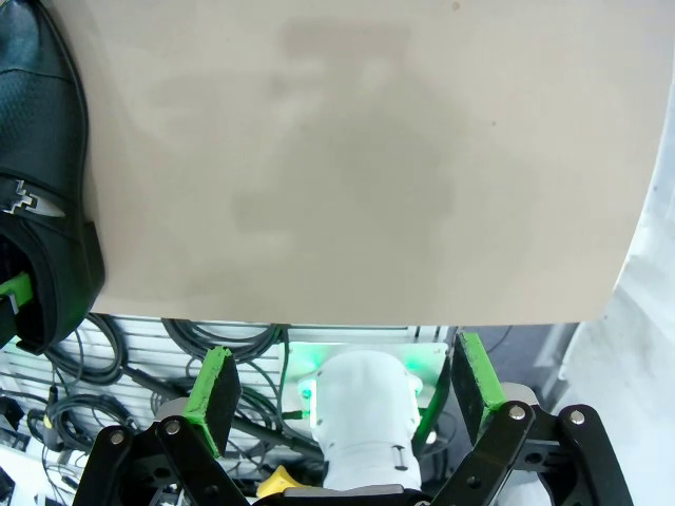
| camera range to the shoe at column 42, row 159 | 8 in. |
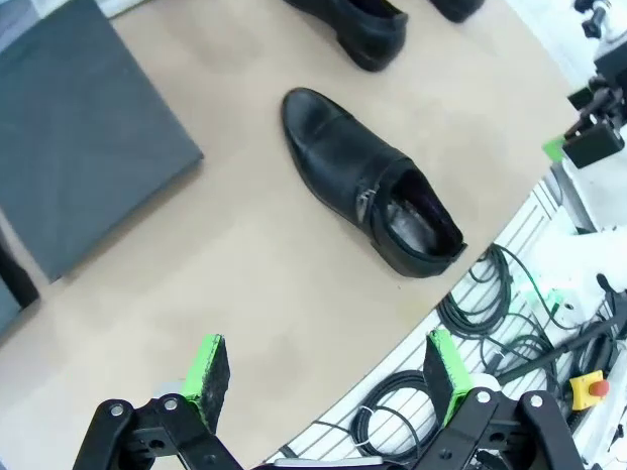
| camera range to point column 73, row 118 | 12 in. |
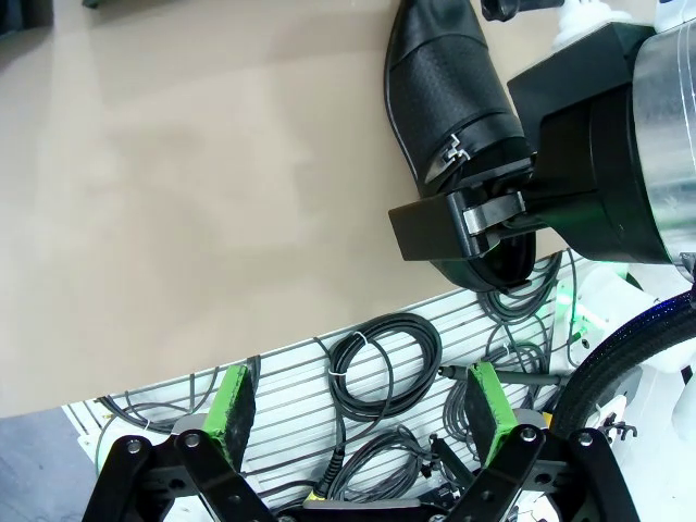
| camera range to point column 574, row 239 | 5 in. |
